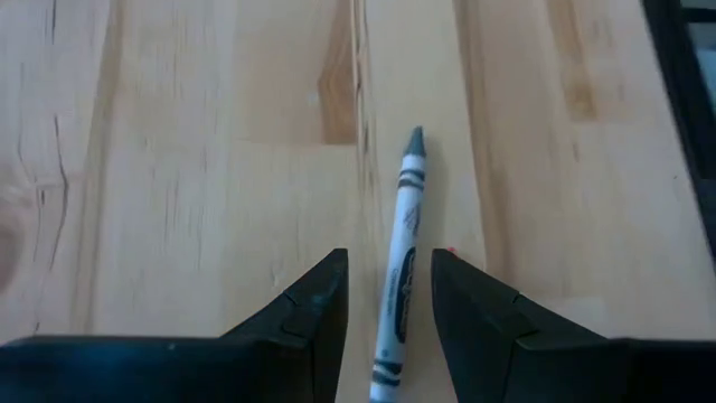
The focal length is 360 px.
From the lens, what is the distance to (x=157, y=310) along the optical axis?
0.107 metres

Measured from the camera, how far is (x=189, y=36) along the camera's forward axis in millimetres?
131

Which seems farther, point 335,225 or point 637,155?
point 637,155

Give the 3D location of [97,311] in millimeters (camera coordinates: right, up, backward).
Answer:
(-77, -31, -105)

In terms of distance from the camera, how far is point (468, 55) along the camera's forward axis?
147 mm

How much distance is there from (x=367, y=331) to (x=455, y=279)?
0.044 metres

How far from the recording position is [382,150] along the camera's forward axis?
131mm

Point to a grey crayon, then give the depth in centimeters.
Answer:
(404, 242), 11.7 centimeters

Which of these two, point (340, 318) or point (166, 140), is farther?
point (166, 140)

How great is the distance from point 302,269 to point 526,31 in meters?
0.136

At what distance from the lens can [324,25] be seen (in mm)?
140

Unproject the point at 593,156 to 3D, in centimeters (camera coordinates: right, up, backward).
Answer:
(9.4, 1.9, -14.4)

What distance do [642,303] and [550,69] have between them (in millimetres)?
98

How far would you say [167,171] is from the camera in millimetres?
118

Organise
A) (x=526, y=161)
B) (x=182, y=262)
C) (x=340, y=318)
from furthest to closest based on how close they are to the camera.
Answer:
(x=526, y=161)
(x=182, y=262)
(x=340, y=318)

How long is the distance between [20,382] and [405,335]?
0.092m

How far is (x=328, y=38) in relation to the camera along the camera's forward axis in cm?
13.9

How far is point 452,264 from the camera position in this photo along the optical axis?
0.300 feet
